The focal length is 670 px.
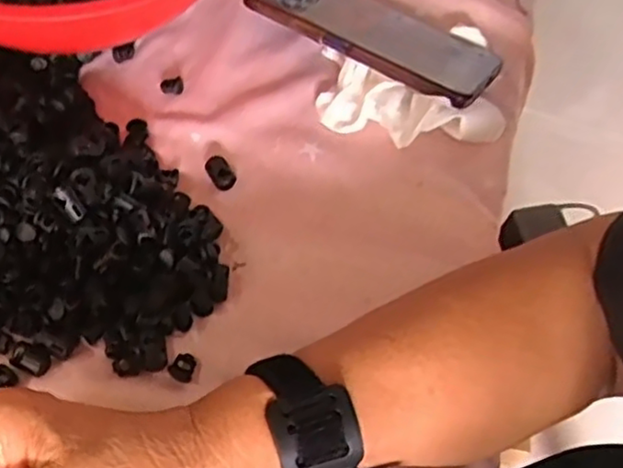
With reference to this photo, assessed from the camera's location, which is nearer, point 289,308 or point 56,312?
point 56,312

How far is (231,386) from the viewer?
28.6 cm

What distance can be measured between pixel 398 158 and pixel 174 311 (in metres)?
0.18

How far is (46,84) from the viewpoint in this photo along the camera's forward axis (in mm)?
411

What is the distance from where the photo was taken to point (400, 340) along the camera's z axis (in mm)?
304

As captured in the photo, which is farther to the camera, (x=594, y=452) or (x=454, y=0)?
(x=454, y=0)

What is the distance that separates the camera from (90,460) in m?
0.23

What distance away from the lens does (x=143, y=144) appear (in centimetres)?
40.6

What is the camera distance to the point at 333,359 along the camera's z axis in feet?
0.97

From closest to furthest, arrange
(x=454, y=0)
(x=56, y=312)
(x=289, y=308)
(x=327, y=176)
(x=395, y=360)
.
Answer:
(x=395, y=360) < (x=56, y=312) < (x=289, y=308) < (x=327, y=176) < (x=454, y=0)

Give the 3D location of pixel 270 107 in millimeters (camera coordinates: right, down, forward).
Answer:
(-28, -80, 452)

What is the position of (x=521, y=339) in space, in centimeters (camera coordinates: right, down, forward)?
(9.1, 4.8, 31.3)

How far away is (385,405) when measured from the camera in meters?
0.29

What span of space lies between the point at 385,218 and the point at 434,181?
0.139 ft

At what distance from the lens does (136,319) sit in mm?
345

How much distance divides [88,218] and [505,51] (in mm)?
311

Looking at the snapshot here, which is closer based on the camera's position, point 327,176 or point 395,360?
point 395,360

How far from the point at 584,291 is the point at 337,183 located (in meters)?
0.15

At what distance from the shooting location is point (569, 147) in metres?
1.21

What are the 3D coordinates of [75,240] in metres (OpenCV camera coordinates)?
(-0.123, 0.003, 0.340)

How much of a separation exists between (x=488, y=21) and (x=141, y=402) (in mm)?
358

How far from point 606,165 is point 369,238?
928mm

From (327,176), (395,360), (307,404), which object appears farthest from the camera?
(327,176)
